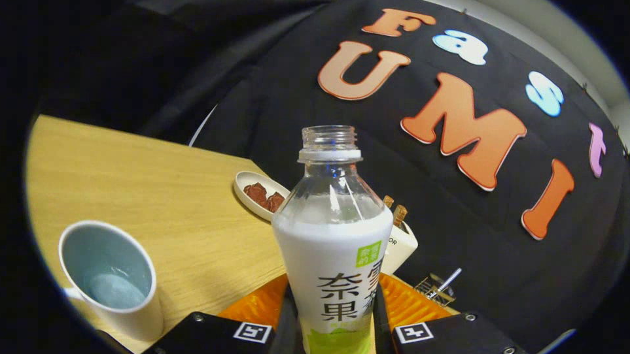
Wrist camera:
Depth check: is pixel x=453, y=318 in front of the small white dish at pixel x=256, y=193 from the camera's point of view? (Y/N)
Y
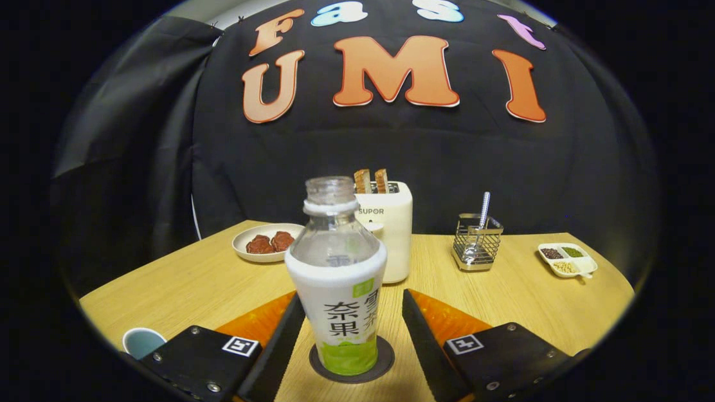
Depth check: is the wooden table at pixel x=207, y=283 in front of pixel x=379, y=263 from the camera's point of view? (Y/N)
N
